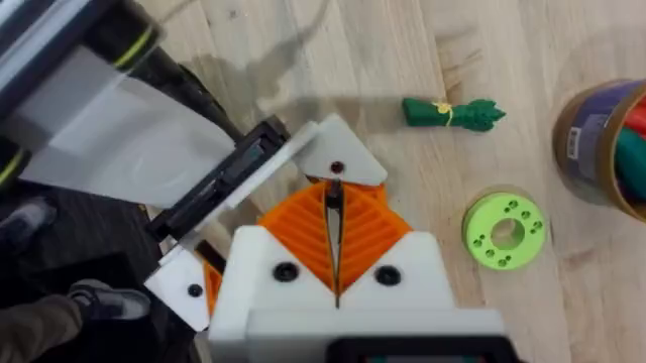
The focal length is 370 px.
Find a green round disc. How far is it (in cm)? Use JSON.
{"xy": [503, 223], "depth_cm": 42.6}
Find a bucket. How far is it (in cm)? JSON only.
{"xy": [590, 121], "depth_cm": 34.8}
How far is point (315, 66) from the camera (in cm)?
39.6
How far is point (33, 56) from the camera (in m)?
0.104
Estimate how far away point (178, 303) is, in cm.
25.1
